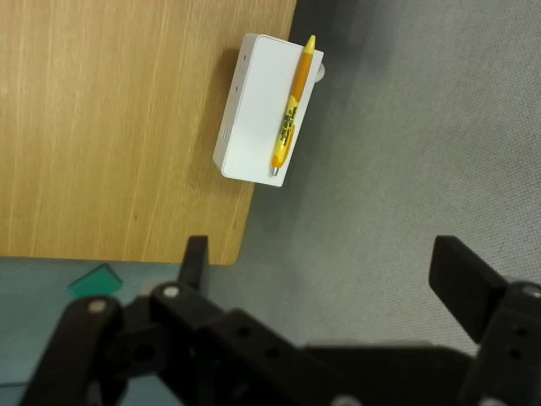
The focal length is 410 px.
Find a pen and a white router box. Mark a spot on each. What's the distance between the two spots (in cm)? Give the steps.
Pen: pixel (284, 141), depth ≈ 40.8 cm
White router box: pixel (269, 55), depth ≈ 37.4 cm
Offset in the image plane ≈ 7.5 cm
Depth offset = 40.8 − 37.4 = 3.4 cm
Straight-line distance = √(offset in the image plane² + depth offset²) = √(7.5² + 3.4²) = 8.2 cm
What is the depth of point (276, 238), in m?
0.625
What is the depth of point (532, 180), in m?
0.298
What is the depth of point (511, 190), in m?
0.311
